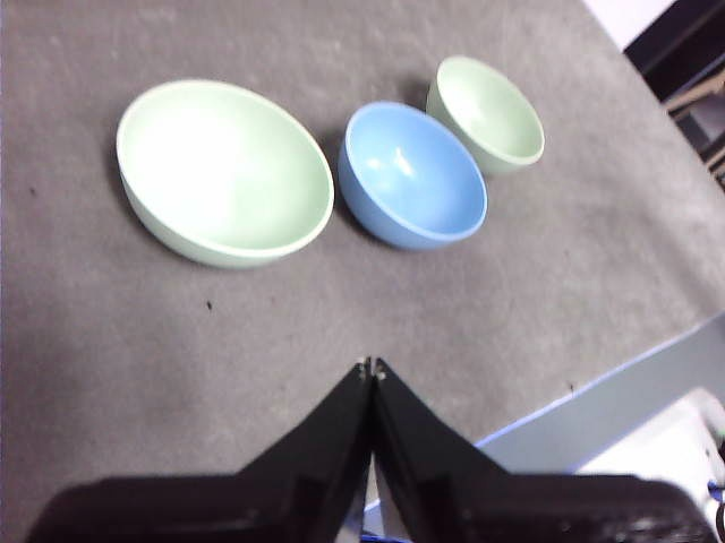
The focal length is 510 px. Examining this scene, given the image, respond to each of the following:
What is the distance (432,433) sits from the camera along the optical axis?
9.2 centimetres

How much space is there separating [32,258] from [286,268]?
0.156 m

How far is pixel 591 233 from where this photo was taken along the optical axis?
2.020 ft

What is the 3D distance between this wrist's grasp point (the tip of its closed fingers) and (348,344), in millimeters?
242

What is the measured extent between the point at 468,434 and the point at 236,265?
0.212m

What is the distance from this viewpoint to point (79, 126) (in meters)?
0.352

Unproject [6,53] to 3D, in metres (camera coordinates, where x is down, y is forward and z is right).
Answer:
(-0.149, 0.350, -0.249)

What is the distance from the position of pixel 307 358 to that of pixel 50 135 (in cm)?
22.4

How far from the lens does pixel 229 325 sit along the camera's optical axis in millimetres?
336

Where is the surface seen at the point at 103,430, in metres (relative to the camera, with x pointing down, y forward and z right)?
(0.084, 0.273, -0.141)

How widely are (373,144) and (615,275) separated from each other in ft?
1.098

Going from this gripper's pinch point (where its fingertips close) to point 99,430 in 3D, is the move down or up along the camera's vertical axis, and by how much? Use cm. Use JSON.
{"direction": "down", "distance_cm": 5.7}

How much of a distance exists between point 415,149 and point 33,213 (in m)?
0.306

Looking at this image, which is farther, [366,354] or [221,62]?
[221,62]

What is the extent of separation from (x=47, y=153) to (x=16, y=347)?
13.2 cm

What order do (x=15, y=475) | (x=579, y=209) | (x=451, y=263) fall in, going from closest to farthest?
(x=15, y=475), (x=451, y=263), (x=579, y=209)

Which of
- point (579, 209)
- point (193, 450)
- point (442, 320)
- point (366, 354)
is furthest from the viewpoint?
point (579, 209)

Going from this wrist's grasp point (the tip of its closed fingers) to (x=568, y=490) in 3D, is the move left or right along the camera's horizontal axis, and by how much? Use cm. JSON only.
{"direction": "right", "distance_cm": 2.1}

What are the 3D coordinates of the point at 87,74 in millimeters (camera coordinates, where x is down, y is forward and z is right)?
(-144, 375, -205)

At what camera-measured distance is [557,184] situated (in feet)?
2.079

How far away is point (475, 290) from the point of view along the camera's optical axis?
469 mm

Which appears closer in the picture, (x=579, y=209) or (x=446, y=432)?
(x=446, y=432)

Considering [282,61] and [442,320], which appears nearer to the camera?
[442,320]

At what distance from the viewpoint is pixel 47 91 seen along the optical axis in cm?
35.2

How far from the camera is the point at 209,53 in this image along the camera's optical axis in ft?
1.458

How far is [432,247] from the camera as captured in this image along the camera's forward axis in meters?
0.409

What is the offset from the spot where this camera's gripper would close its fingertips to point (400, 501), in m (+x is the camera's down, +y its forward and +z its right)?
(0.012, -0.046, 0.005)
